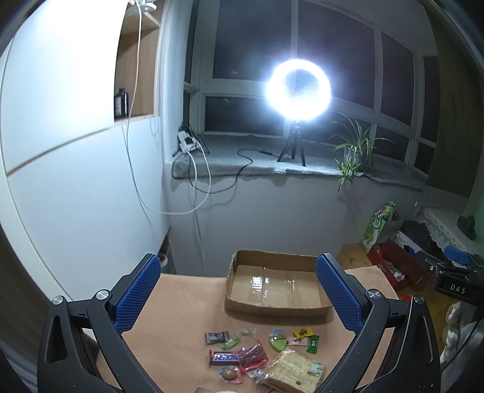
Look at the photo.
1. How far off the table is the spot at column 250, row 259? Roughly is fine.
Roughly 3 centimeters.
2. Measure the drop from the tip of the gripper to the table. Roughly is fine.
Roughly 31 centimeters.
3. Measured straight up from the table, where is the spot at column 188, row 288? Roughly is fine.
Roughly 0 centimeters.
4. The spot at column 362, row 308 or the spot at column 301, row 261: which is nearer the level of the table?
The spot at column 301, row 261.
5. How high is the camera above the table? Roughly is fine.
Roughly 41 centimeters.
